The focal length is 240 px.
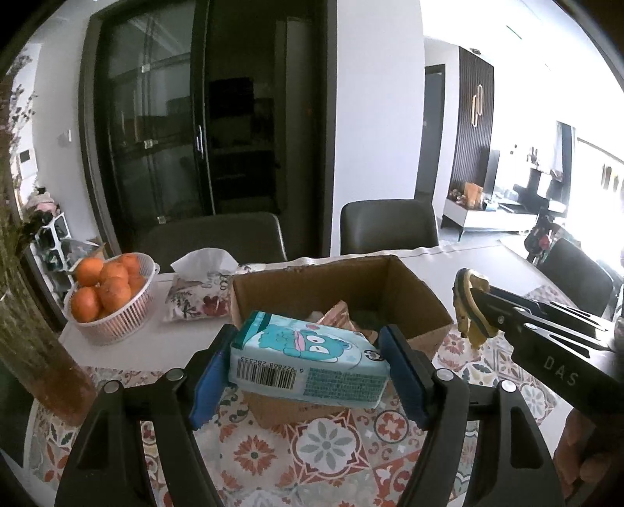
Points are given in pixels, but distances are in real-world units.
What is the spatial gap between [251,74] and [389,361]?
1613 millimetres

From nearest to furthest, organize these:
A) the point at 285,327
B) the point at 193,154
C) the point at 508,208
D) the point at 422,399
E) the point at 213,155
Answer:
1. the point at 422,399
2. the point at 285,327
3. the point at 193,154
4. the point at 213,155
5. the point at 508,208

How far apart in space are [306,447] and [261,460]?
6.2 centimetres

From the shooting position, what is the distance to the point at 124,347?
0.350m

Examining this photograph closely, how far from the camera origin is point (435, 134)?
2375 mm

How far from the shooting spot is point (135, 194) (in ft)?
4.018

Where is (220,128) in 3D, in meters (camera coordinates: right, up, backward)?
(-0.541, 0.837, -1.228)

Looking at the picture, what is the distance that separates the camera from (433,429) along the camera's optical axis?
53 millimetres

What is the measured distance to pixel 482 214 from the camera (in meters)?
2.184

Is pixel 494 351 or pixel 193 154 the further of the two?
pixel 193 154

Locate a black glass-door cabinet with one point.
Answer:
[155,129]

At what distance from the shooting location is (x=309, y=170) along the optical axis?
4.998 ft

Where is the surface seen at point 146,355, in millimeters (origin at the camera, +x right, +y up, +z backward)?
(-301, -166, -346)

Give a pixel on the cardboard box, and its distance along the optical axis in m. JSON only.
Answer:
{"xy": [335, 296], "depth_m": 0.355}

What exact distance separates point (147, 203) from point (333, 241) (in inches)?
50.84

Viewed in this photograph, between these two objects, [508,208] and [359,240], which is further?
[508,208]

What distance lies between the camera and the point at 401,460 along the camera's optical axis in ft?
0.713

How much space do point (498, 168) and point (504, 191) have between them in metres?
0.431

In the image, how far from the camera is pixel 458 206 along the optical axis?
2.253 m
